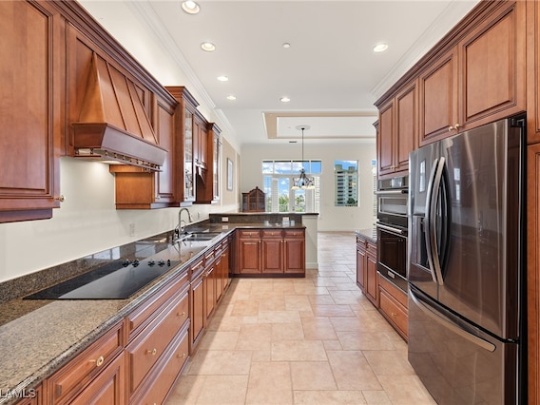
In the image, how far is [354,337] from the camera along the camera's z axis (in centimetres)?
279

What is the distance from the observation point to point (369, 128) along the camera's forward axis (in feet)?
25.5

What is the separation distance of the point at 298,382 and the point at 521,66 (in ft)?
8.39

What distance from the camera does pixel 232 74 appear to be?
11.9ft

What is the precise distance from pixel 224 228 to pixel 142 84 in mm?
2790

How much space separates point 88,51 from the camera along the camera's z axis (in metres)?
1.55

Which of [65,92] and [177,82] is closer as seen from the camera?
[65,92]

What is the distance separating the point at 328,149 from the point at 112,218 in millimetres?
9154

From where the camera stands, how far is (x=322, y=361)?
240cm

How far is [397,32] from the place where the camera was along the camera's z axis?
2.70 m

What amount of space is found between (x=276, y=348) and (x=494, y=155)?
93.3 inches

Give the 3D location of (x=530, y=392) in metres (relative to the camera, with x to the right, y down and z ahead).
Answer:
(1.33, 0.97, 1.33)

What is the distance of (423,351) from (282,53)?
322 cm

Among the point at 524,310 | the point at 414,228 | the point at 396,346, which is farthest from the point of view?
the point at 396,346

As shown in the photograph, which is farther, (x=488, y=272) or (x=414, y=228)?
(x=414, y=228)

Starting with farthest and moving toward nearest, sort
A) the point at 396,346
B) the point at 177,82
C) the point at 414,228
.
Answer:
the point at 177,82 > the point at 396,346 > the point at 414,228

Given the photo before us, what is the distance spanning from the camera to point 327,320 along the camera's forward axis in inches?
125

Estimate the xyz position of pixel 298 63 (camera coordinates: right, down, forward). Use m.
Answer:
(0.36, -1.72, 3.27)

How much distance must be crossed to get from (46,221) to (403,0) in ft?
10.4

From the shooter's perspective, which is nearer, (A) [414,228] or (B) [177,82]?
(A) [414,228]

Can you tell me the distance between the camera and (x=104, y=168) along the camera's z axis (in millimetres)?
2108

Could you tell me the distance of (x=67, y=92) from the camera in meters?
1.38

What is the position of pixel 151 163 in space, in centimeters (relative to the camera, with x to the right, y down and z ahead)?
(-92, -30, 209)
